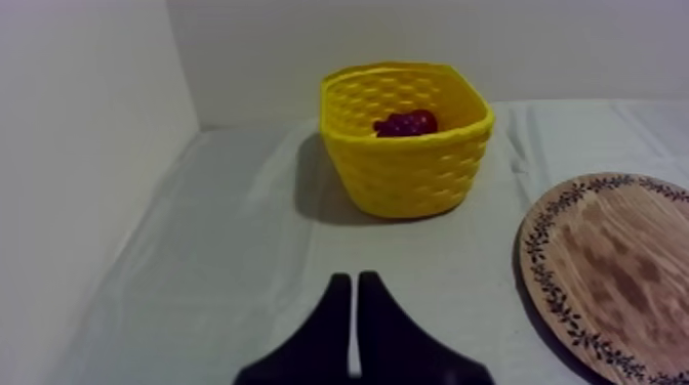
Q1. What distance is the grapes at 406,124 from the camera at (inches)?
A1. In camera coordinates, the grapes at 406,124 has a depth of 20.5 inches.

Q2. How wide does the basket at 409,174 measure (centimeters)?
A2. For the basket at 409,174, the width is 17.4 centimeters.

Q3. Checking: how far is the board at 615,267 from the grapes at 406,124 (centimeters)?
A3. The board at 615,267 and the grapes at 406,124 are 32.0 centimeters apart.

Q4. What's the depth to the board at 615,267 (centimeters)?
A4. Along the camera's viewing axis, the board at 615,267 is 33.3 centimeters out.

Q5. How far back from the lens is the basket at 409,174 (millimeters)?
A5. Relative to the camera, the basket at 409,174 sits at a depth of 401 millimeters.

